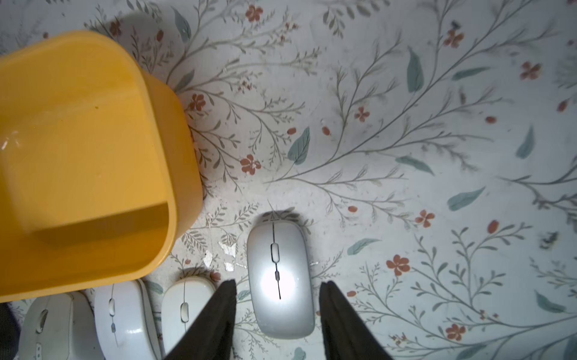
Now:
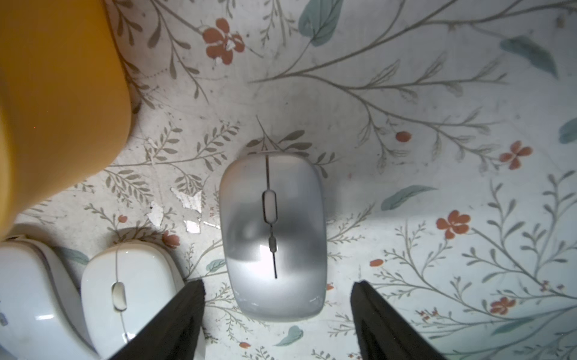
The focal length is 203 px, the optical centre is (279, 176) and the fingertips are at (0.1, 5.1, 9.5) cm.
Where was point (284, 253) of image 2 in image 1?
[284, 281]
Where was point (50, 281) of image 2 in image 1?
[142, 304]
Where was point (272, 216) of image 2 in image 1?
[276, 258]
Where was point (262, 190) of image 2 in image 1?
[270, 243]
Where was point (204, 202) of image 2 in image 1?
[237, 250]
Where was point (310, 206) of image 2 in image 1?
[299, 252]
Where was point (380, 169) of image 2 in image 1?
[342, 228]
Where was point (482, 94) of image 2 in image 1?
[393, 185]
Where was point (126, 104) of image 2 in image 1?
[200, 195]
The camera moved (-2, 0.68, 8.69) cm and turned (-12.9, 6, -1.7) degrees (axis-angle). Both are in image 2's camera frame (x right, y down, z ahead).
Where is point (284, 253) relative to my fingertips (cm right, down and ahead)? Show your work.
Match in image 1: (284, 281)
Lens distortion: small, but non-square pixels can throw off triangulation
Depth by eye ≈ 10.9 cm
Right of the camera ≈ 0.3 cm
Down from the camera ≈ 3.9 cm
From the fingertips = (right, down, depth) - fingertips = (0.3, 3.9, 10.9) - (0.1, 5.1, 9.5) = (0.2, -1.2, 1.4) cm
Between the fingers? no
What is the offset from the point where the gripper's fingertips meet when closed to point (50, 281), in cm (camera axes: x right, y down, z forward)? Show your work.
Match in image 1: (142, 304)
Lens distortion: small
With the camera's turn undone = (142, 304) rotated by (12.9, -6, 1.7) degrees = (123, 250)
Disparity in x = 123 - 50 = 73 px
Pixels from centre = 123 - 279 = -156 px
Depth = (focal length * move right - pixels from centre * move ahead) / disparity = (203 * (-2) - (-156) * 8.69) / 73 = (-406 - (-1355.64)) / 73 = 949.64 / 73 = 13.0 cm
Right of the camera ≈ -14.8 cm
Down from the camera ≈ 6.4 cm
From the fingertips = (right, down, depth) - fingertips = (-14.8, 6.4, 13.0) - (0.1, 5.1, 9.5) = (-14.9, 1.3, 3.5) cm
Between the fingers? no
